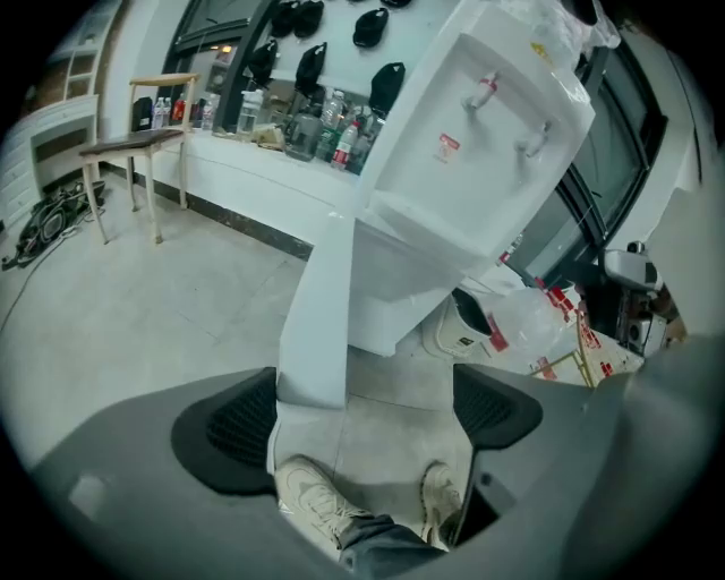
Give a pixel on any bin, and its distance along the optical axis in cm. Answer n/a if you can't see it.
(475, 330), 52.2 centimetres
